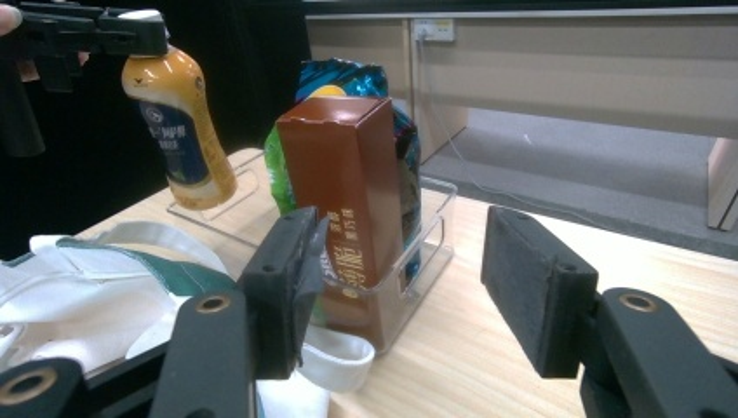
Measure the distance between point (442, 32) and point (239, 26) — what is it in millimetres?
754

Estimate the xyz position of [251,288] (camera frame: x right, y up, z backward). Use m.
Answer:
(-0.022, -0.015, -0.071)

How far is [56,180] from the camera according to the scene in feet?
3.621

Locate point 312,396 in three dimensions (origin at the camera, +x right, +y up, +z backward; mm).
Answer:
(-34, -115, -232)

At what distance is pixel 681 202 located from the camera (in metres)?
1.441

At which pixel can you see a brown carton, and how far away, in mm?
(348,199), 227 mm

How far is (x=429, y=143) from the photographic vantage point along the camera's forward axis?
1.880 metres

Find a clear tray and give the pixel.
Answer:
[430,249]

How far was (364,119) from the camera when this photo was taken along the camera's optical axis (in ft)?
0.676

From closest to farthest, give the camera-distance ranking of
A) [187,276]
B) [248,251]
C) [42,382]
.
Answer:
[42,382] < [187,276] < [248,251]

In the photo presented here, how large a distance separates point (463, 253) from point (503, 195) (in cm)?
130.1

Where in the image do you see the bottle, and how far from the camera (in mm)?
(178, 131), 299 mm

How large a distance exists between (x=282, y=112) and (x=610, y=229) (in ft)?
4.341

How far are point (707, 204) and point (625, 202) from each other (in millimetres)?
271

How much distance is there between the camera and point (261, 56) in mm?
1437

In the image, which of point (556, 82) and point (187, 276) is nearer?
point (187, 276)

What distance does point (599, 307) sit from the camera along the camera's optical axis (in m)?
0.067

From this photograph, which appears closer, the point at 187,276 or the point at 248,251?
the point at 187,276

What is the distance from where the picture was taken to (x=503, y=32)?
135.0 cm

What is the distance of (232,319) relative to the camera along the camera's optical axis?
0.062m
